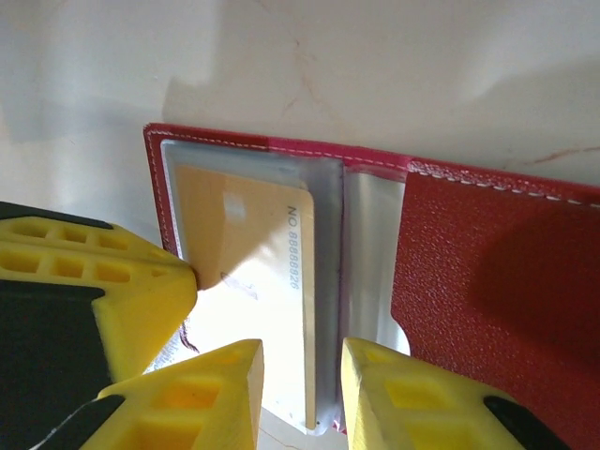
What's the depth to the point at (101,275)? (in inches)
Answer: 4.4
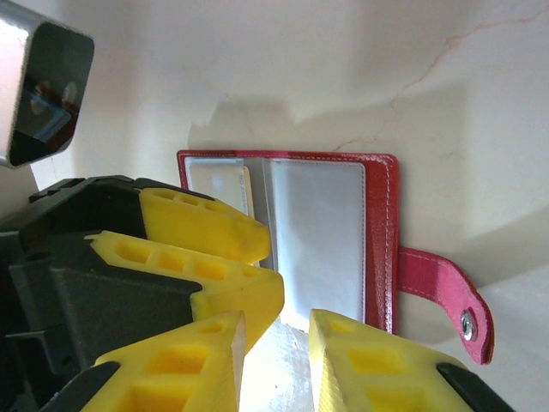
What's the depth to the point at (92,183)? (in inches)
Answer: 5.9
